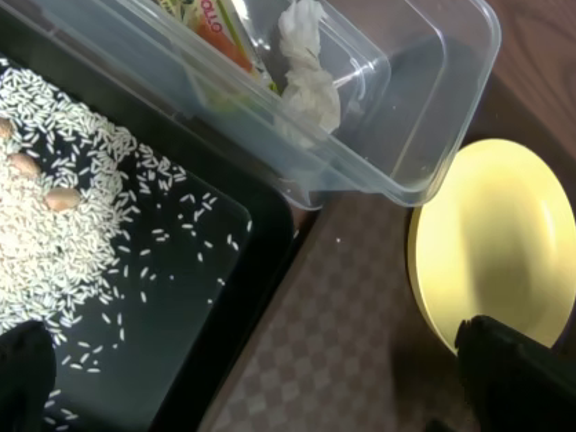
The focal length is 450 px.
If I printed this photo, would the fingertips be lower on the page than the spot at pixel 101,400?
No
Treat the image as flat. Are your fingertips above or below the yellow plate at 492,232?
Below
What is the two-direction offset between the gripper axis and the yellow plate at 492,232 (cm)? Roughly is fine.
Right 20 cm, then down 13 cm
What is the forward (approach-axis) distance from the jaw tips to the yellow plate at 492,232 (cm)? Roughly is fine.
25 cm
